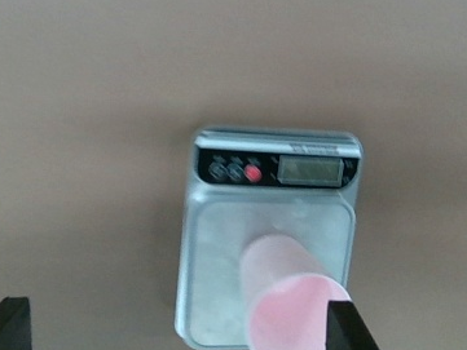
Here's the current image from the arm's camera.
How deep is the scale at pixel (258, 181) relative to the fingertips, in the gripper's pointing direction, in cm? ~23.9cm
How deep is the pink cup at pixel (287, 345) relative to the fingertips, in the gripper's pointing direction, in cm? ~17.7cm
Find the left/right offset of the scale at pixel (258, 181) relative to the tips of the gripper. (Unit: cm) right by 4.7cm
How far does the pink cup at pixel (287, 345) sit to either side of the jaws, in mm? right by 63mm
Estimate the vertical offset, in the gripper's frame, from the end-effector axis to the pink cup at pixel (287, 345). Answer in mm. down by 111mm
